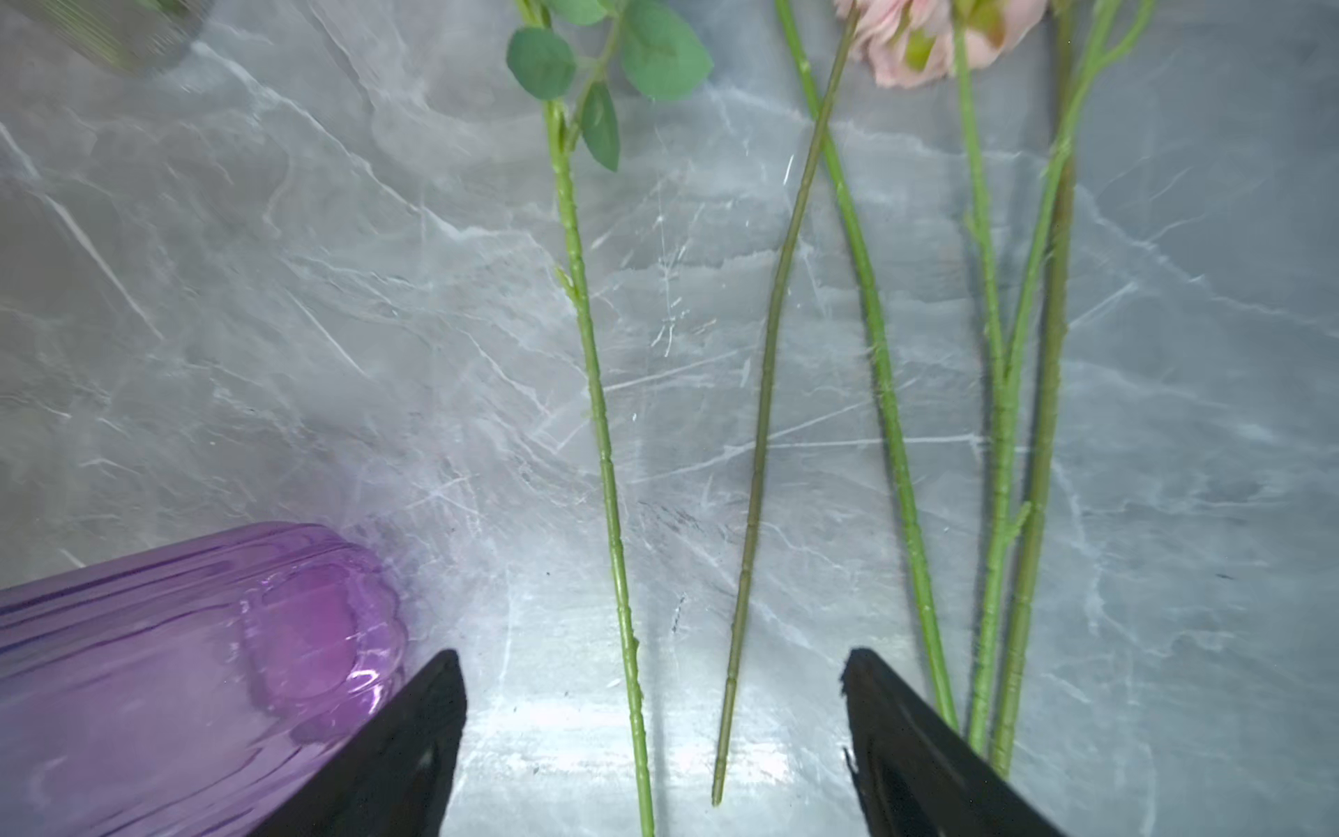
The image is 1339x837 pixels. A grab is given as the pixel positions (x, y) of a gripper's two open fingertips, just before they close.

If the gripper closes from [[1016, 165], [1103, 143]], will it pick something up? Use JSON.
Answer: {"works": true}

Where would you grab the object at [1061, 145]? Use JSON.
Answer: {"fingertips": [[998, 123], [1130, 166]]}

